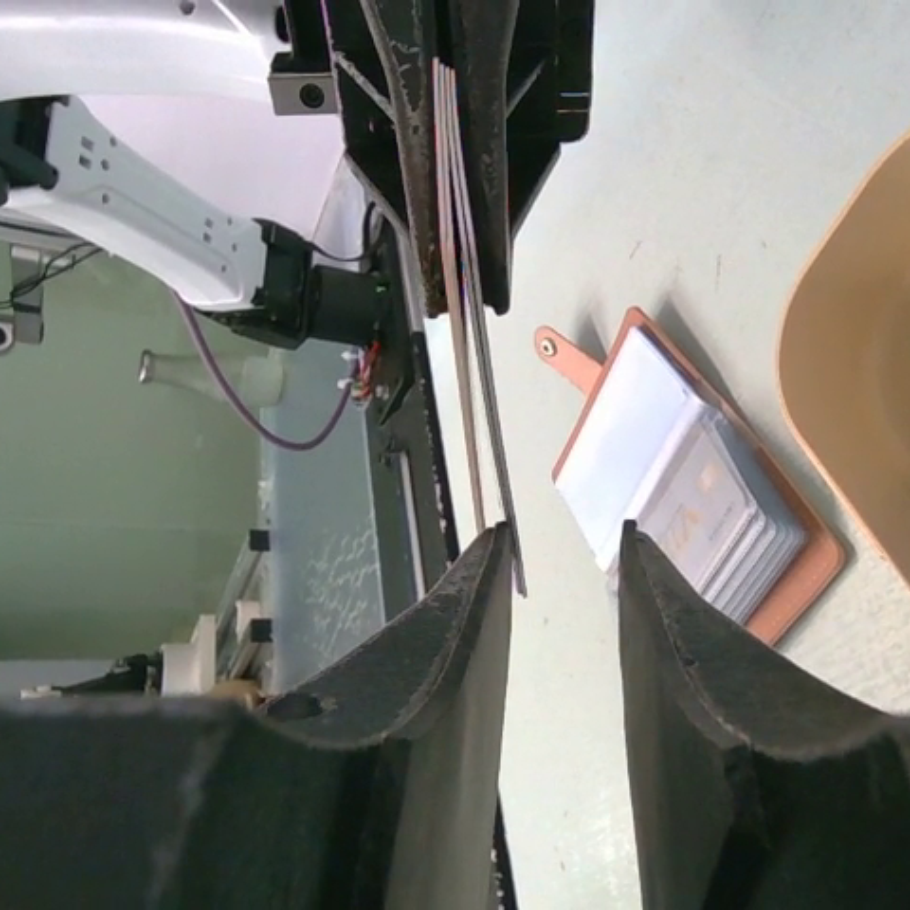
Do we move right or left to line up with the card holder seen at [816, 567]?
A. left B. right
B
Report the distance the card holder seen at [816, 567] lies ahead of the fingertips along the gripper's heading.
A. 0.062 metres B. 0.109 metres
A
